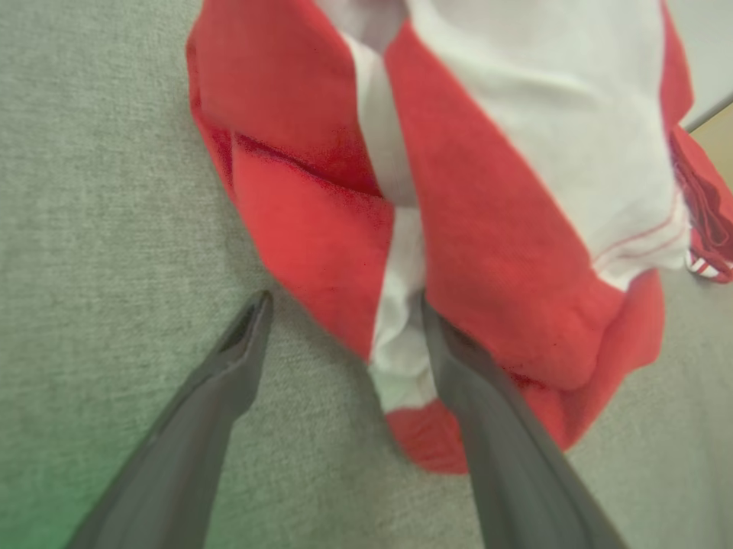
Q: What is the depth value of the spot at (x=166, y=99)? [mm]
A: 124 mm
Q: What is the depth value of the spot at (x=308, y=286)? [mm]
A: 91 mm
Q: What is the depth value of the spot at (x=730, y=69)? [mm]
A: 844 mm
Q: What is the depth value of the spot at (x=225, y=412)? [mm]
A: 73 mm
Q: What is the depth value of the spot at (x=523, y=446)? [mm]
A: 61 mm
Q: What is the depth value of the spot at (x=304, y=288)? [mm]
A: 92 mm
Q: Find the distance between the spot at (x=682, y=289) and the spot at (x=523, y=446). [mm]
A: 283 mm
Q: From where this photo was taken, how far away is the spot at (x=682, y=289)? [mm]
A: 264 mm
